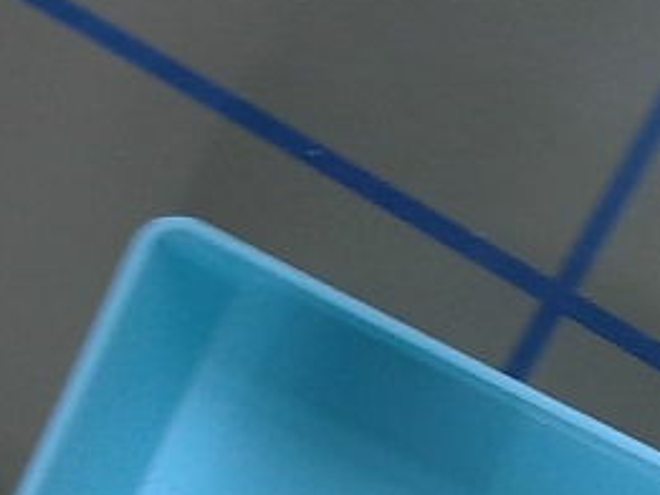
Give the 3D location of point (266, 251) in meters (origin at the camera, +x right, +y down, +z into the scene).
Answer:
(-0.025, 0.002, 0.478)

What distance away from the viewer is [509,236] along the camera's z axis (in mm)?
464

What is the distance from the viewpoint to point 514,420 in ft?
1.488

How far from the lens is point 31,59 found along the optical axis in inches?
19.73

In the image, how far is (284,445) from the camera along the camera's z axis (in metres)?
0.466

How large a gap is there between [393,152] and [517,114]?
0.170 ft

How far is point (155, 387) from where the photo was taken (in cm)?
44.1

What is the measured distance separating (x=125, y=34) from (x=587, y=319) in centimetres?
21.9

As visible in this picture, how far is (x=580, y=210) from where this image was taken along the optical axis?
0.460 metres

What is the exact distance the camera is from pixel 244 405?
470mm

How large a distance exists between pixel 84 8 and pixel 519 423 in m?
0.243

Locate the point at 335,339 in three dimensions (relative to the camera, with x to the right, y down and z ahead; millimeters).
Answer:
(2, 37, 467)

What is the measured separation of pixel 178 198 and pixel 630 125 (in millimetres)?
184

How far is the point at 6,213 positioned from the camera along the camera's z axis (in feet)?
1.629

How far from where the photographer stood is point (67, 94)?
0.497 m

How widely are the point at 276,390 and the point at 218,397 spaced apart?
0.92 inches

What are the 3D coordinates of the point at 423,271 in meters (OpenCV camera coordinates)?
(0.037, 0.010, 0.467)

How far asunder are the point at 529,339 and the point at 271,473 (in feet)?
0.381
